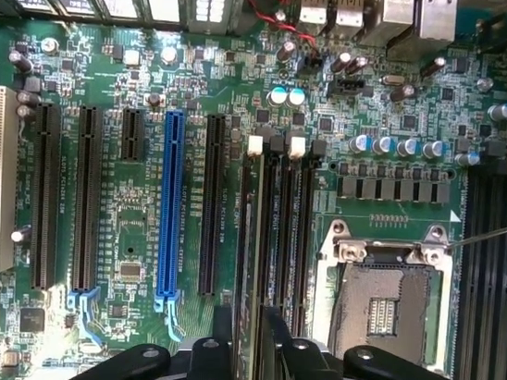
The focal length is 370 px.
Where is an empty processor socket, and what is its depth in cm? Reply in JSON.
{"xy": [383, 300], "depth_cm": 19.4}
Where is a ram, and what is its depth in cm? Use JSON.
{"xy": [249, 239], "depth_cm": 18.8}
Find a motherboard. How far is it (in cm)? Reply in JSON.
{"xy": [138, 286], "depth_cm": 18.6}
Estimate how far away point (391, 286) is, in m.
0.194
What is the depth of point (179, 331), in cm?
18.8
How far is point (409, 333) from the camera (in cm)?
19.6
